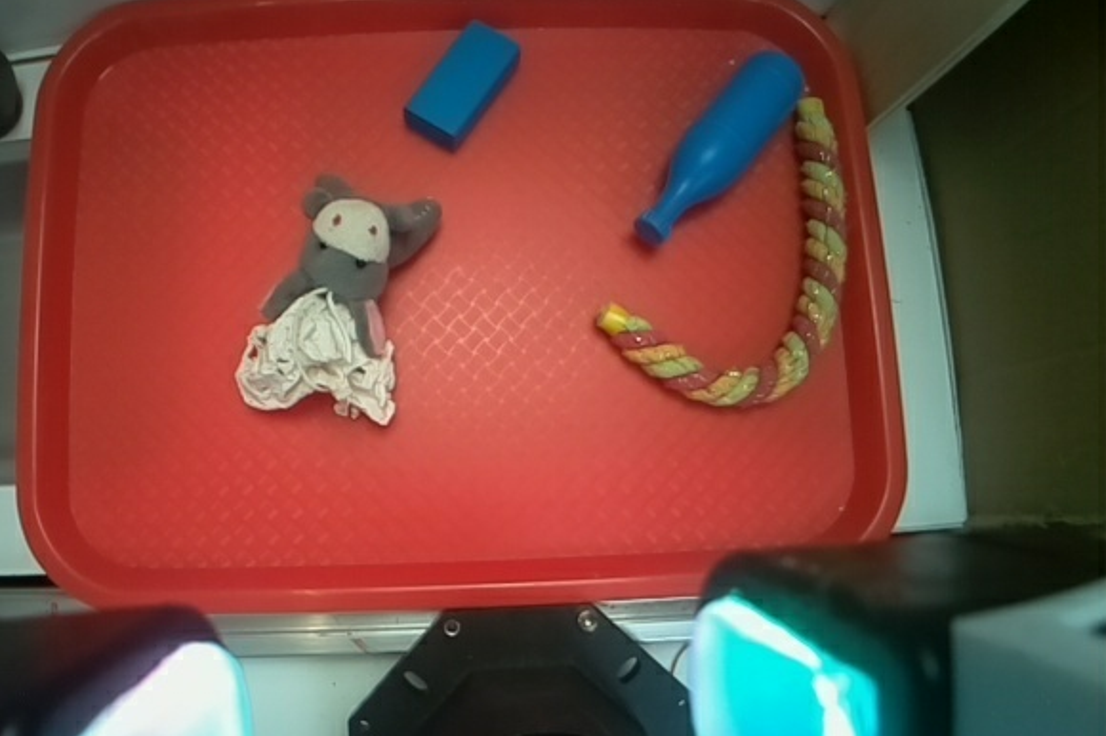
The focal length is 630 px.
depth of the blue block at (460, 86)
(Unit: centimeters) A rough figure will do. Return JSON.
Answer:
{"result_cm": 29}
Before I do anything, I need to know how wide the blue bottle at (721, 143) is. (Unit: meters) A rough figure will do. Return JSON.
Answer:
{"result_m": 0.03}
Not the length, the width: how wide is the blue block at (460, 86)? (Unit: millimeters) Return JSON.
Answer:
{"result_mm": 31}
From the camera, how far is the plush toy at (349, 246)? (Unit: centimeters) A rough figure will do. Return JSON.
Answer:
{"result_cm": 25}
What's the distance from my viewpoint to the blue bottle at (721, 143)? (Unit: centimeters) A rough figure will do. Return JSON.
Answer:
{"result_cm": 27}
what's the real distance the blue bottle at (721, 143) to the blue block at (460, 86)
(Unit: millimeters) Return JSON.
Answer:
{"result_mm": 123}
